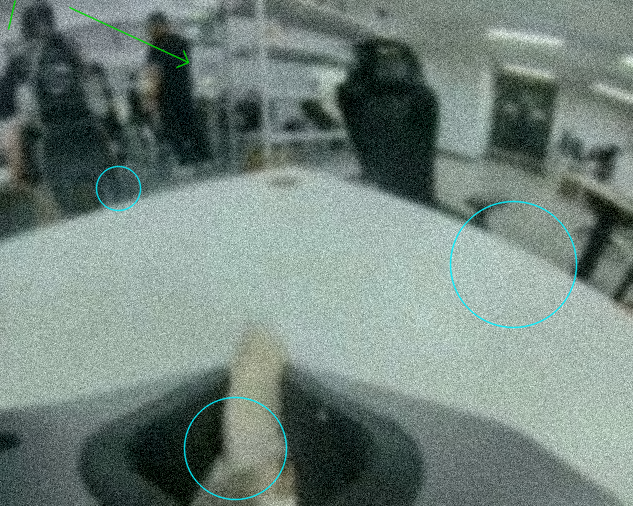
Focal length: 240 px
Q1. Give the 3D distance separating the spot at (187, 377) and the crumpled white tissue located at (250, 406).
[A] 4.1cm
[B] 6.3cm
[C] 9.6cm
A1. [A]

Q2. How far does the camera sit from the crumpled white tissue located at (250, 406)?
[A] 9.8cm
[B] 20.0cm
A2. [A]

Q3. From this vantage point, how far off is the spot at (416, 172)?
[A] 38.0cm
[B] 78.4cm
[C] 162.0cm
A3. [B]

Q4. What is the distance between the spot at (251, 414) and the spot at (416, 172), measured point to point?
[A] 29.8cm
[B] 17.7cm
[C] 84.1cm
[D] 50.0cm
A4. [C]

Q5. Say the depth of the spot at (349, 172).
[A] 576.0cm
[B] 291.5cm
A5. [B]

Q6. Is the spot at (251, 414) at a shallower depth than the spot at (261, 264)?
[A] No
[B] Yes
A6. [B]

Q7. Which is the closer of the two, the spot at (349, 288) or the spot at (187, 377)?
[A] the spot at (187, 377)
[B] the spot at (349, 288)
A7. [A]

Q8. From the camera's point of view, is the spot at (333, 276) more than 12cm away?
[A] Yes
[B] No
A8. [A]

